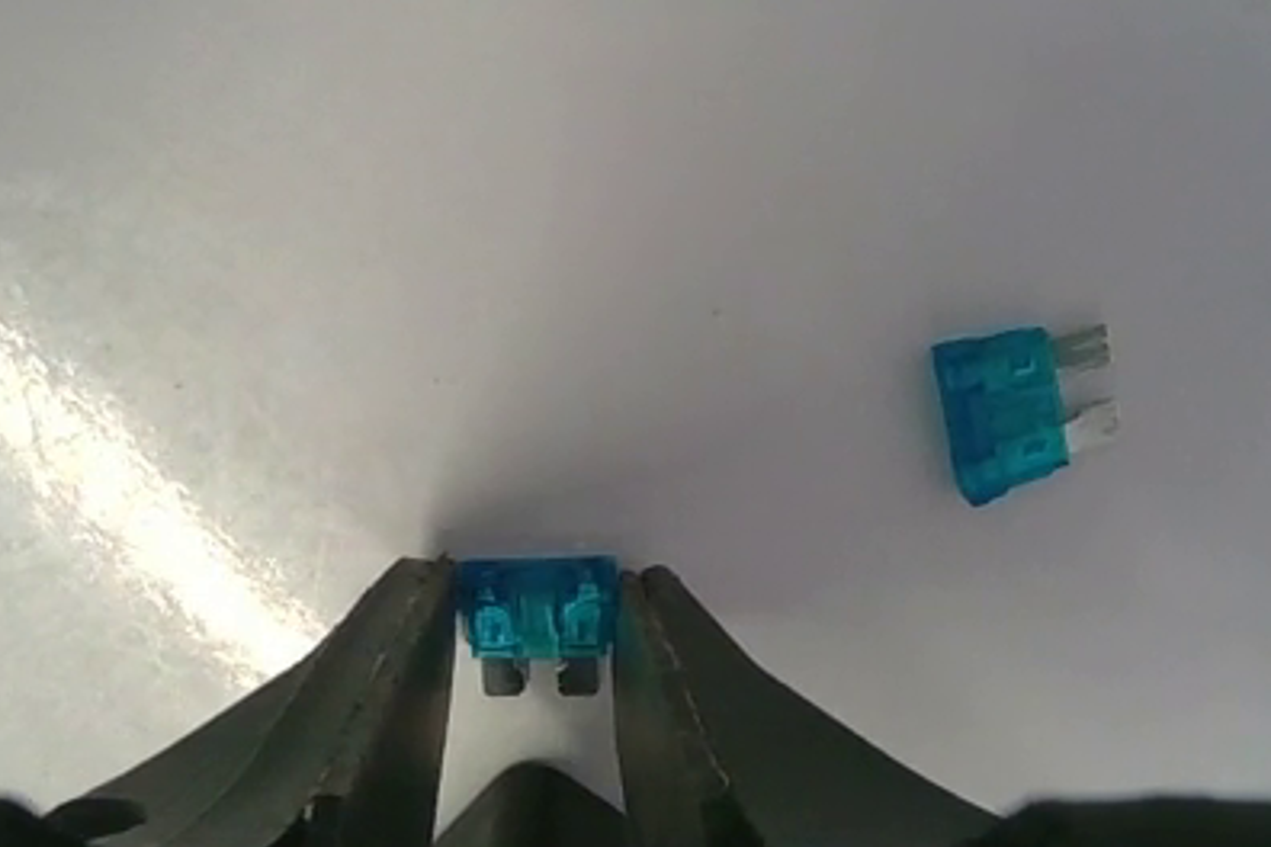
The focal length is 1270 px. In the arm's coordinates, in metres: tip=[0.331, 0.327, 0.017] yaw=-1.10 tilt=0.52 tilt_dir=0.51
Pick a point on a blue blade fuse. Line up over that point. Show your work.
Blue blade fuse: at (1012, 428)
Going straight down, the gripper lands at: (507, 587)
Error right in the picture ≈ 0.056 m
Error up in the picture ≈ 0.021 m
Picture right, in the arm's axes = (cos(yaw), sin(yaw)) = (cos(-1.10), sin(-1.10)) = (0.454, -0.891)
Picture up, in the arm's axes = (-sin(yaw), cos(yaw)) = (0.891, 0.454)
Move = error right * picture right + error up * picture up = 0.056 * (0.454, -0.891) + 0.021 * (0.891, 0.454) = (0.044, -0.040) m
Target = tip + move = (0.331, 0.327) + (0.044, -0.040) = (0.375, 0.287) m
Distance to move = sqrt(0.044^2 + (-0.040)^2) = 0.059 m
Lined up before the move (within 0.02 m)? 0.059 >= 0.02, so no
